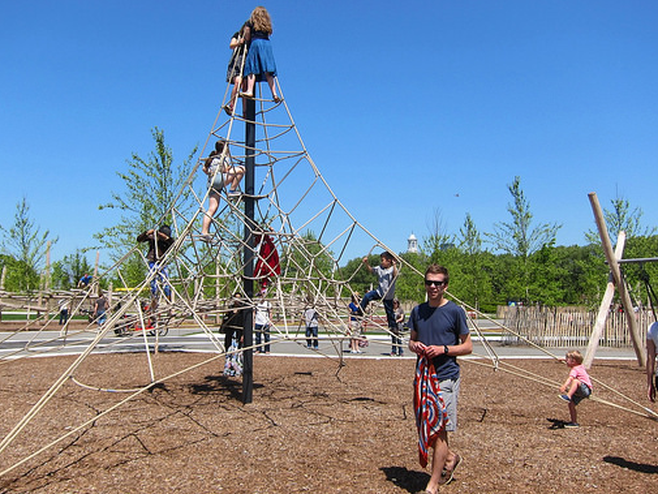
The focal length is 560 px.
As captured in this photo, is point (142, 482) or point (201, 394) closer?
point (142, 482)

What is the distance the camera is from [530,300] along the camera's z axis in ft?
61.4

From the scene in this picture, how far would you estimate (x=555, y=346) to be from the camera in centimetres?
1730

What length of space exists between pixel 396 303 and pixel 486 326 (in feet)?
65.4

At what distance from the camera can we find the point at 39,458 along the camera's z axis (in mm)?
4681

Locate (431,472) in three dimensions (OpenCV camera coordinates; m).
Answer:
(0.76, 1.68, 4.21)

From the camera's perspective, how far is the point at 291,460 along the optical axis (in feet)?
15.4

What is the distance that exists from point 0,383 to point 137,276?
9064mm

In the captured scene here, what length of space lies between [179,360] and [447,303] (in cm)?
823

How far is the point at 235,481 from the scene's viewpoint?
4.18 meters

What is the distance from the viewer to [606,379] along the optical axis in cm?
981

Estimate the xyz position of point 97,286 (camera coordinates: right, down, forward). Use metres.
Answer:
(-3.53, 0.60, 8.36)

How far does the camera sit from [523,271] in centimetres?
1979

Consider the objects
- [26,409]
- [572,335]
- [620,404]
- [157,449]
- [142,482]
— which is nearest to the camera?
[142,482]

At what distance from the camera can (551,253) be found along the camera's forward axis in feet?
62.9

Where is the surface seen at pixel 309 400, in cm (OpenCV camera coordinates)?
(-26, 200, 728)

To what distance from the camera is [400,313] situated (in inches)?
497

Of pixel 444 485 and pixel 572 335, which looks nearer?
pixel 444 485

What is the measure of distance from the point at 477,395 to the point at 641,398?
2.39 metres

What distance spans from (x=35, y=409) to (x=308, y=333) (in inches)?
373

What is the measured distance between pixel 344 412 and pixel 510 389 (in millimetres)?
3224

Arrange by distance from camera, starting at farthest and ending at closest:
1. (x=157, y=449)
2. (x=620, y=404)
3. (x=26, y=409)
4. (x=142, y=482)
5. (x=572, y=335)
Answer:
(x=572, y=335), (x=620, y=404), (x=26, y=409), (x=157, y=449), (x=142, y=482)

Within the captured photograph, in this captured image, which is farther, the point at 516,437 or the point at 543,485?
the point at 516,437
